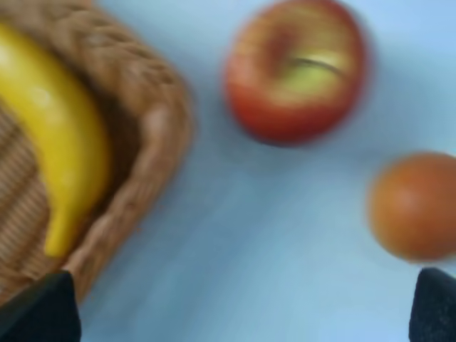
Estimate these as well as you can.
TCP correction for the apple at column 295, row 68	2.9 centimeters right; 4.1 centimeters up
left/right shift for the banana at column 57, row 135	9.9 centimeters left
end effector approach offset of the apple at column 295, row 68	11.6 centimeters
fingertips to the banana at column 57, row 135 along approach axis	13.3 centimeters
